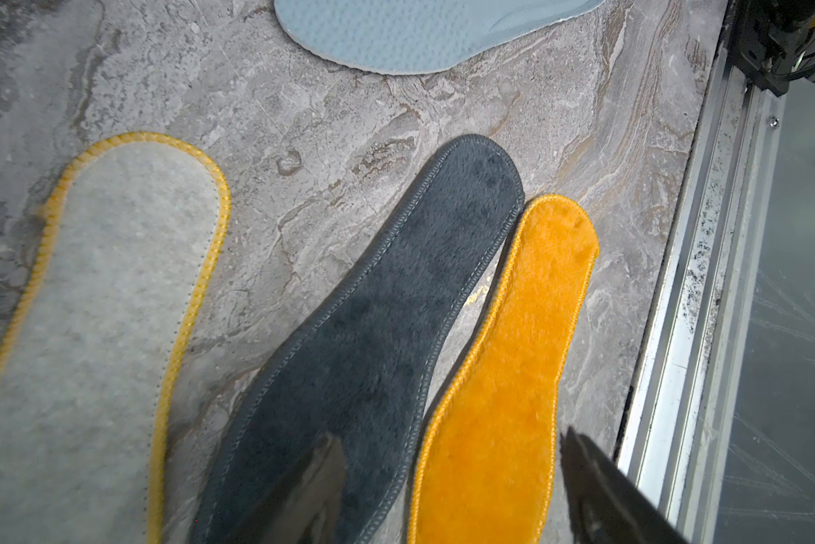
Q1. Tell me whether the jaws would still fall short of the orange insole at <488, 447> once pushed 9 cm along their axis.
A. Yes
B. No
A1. B

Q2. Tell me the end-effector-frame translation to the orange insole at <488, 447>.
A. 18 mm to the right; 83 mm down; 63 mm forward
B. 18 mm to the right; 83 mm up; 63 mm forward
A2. A

